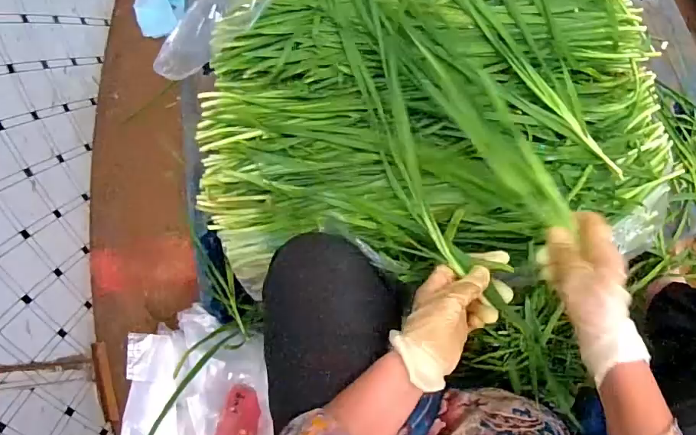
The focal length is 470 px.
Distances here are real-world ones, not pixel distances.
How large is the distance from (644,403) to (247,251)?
435mm

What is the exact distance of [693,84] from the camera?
2.229ft

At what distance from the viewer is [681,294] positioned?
1.874 ft

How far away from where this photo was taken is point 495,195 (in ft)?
1.539

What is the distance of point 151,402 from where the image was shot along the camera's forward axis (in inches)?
23.70

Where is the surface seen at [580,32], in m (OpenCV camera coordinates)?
(0.268, -0.228, 0.485)

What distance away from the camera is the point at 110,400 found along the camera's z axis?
0.842m

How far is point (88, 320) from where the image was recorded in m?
0.858

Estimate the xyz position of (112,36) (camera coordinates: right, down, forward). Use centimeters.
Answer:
(-61.8, -44.7, 102.5)

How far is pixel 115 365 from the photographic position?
0.864m

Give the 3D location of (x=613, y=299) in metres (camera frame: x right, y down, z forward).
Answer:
(0.215, 0.068, 0.338)

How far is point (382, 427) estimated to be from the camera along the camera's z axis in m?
0.375

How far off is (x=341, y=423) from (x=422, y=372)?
3.23 inches

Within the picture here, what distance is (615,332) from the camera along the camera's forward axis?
0.324m
